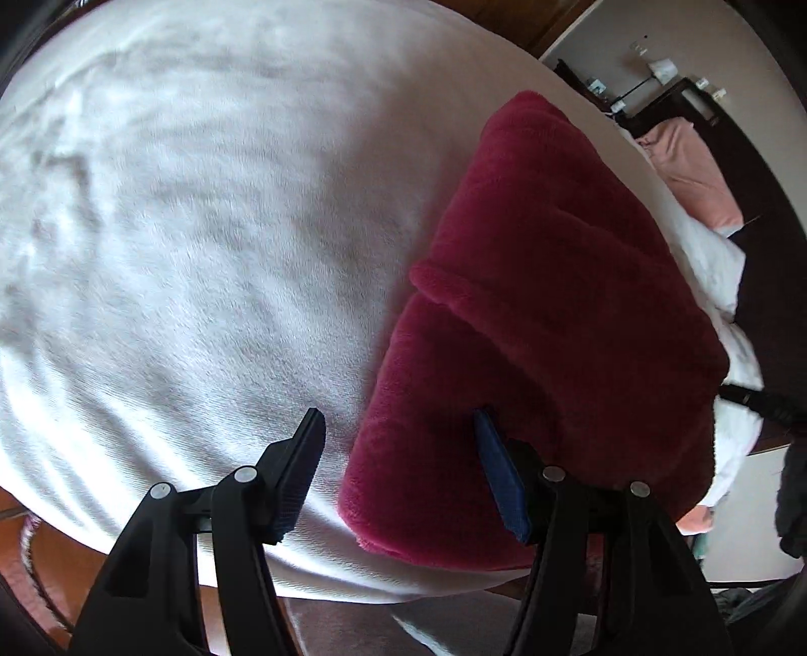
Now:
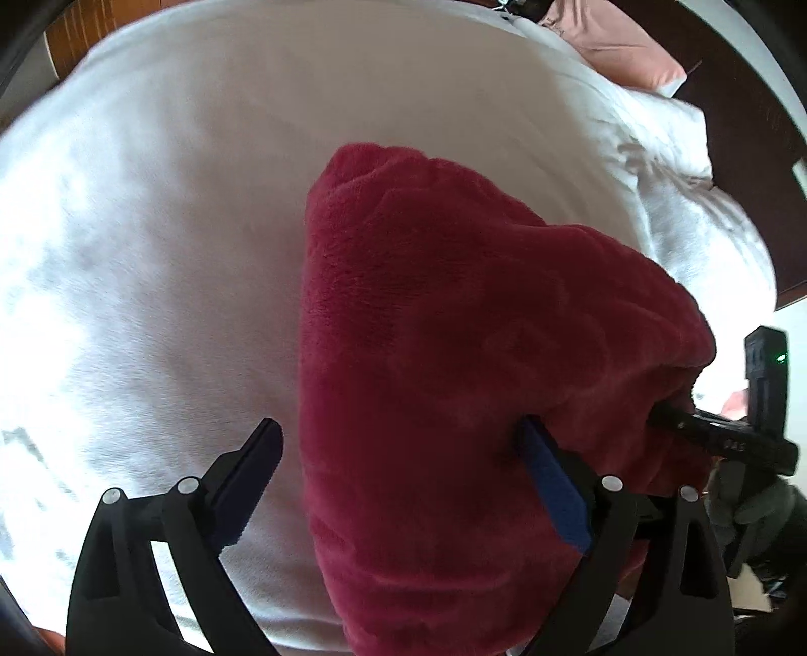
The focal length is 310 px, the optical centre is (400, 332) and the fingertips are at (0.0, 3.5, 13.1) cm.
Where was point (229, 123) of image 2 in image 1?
[426, 68]
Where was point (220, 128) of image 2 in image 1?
[419, 67]
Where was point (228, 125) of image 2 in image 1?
[425, 69]
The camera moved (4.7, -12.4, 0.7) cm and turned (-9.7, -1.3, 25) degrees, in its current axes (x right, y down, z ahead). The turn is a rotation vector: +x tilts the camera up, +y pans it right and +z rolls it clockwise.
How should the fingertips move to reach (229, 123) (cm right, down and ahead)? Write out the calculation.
In image 1: (426, 68)
Lens distortion: too large to triangulate
Depth ≈ 16.3 cm
Right of the camera ≈ -12.5 cm
Down from the camera ≈ -15.4 cm
Offset = (right, down, depth) - fingertips = (-12.5, -15.4, 16.3) - (0.0, 3.5, 13.1) = (-12.5, -18.9, 3.2) cm
Between the fingers? no
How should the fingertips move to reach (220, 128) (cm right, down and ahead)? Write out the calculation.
In image 1: (419, 67)
Lens distortion: too large to triangulate
Depth ≈ 16.0 cm
Right of the camera ≈ -13.1 cm
Down from the camera ≈ -14.9 cm
Offset = (right, down, depth) - fingertips = (-13.1, -14.9, 16.0) - (0.0, 3.5, 13.1) = (-13.1, -18.4, 2.9) cm
Between the fingers? no
